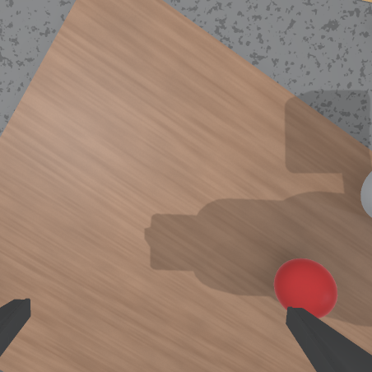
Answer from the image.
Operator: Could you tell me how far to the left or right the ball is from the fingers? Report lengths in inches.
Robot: 3.6in to the right
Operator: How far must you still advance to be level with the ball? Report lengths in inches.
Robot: about 2.7in
